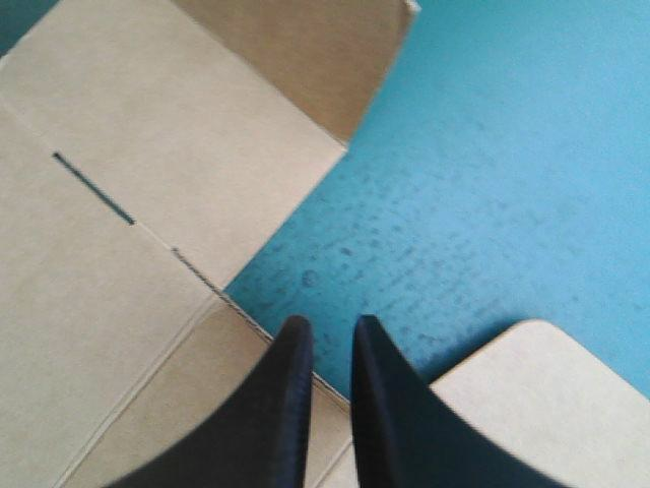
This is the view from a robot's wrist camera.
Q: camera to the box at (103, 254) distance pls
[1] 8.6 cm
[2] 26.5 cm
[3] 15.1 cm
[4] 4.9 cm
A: 2
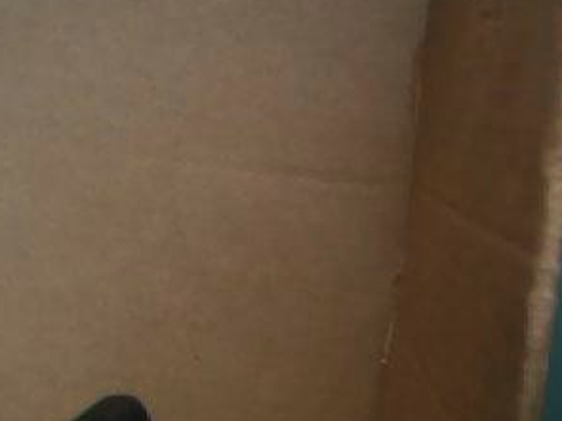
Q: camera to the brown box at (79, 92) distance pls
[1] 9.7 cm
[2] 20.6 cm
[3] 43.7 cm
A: 2
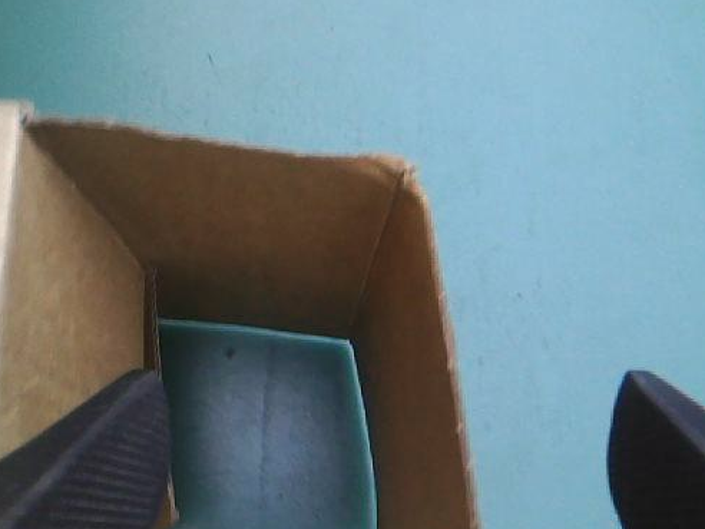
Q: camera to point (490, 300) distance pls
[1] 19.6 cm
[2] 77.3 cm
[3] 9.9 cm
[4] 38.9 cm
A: 4
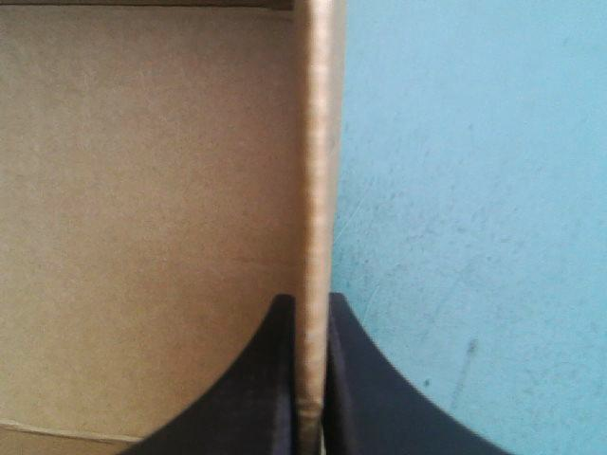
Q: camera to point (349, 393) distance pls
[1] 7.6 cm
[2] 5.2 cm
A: 1
